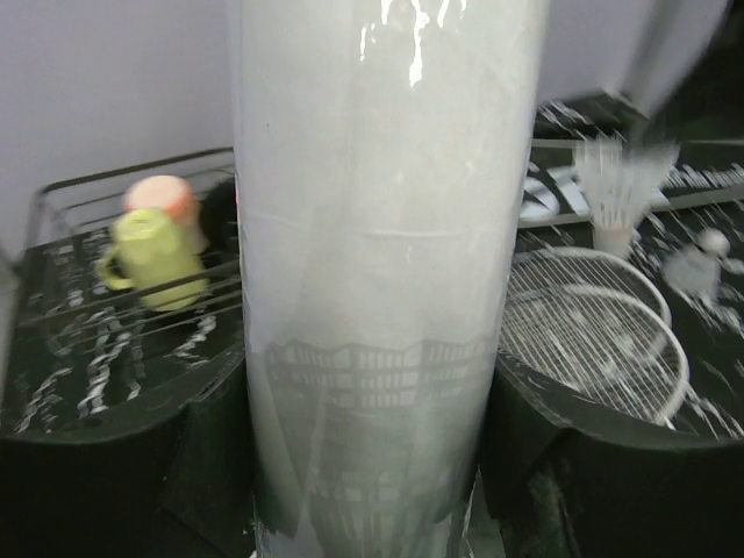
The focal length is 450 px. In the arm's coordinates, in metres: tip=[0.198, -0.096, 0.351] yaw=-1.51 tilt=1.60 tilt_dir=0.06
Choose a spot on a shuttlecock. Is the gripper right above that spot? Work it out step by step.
Shuttlecock: at (621, 179)
Spot straight below the gripper: (367, 342)
Offset right in the picture ≈ 0.171 m
Offset up in the picture ≈ 0.179 m
Picture right, in the arm's axes = (cos(yaw), sin(yaw)) = (cos(-1.51), sin(-1.51)) = (0.061, -0.998)
Picture up, in the arm's axes = (-sin(yaw), cos(yaw)) = (0.998, 0.061)
Move = offset right · picture right + offset up · picture up = 0.171 · (0.061, -0.998) + 0.179 · (0.998, 0.061) = (0.189, -0.160) m
New position = tip + move = (0.198, -0.096) + (0.189, -0.160) = (0.387, -0.256) m
Distance to move = √(0.189² + (-0.160)²) = 0.248 m
Lined up (within 0.02 m)? 0.248 ≥ 0.02, so no
